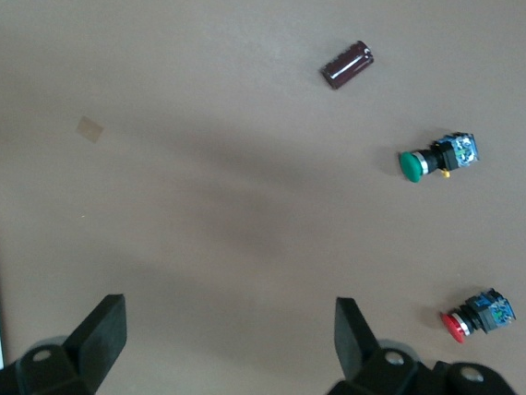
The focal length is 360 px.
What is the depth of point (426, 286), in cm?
47.1
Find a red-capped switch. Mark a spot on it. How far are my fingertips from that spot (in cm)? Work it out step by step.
Where the fingertips would meet: at (233, 305), depth ≈ 16.4 cm
Red-capped switch: at (477, 314), depth ≈ 45.3 cm
Forward = object depth − fingertip depth = 45.3 − 16.4 = 28.9 cm
Right of the fingertips ≈ 29.3 cm
Down from the fingertips ≈ 11.9 cm
Total distance = √(forward² + right² + down²) = √(28.9² + 29.3² + 11.9²) = 42.8 cm
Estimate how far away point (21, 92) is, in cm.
43.6
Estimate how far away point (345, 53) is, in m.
0.39
